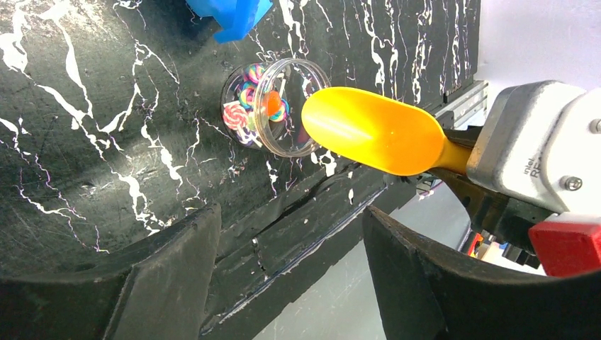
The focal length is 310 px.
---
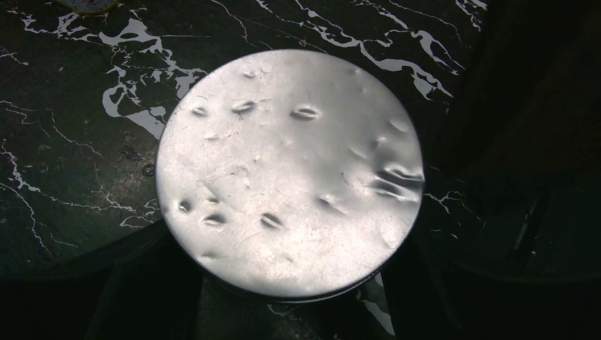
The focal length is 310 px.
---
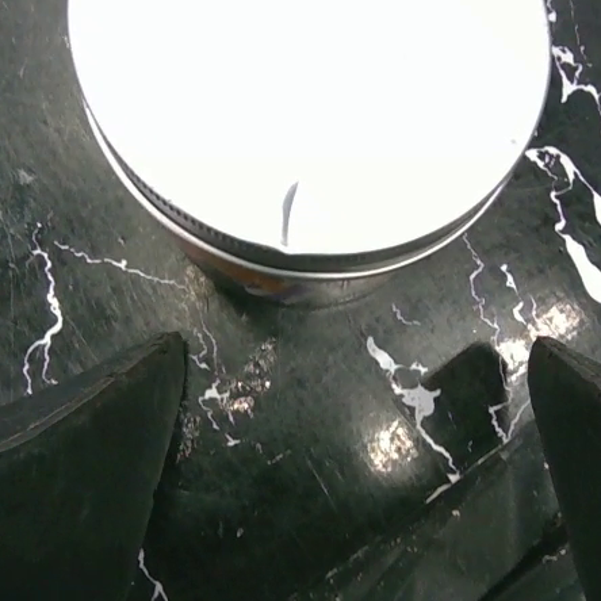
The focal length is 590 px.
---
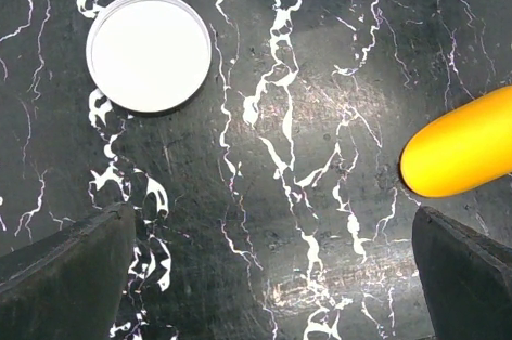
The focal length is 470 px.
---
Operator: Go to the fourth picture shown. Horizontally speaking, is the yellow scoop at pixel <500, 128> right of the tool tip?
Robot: Yes.
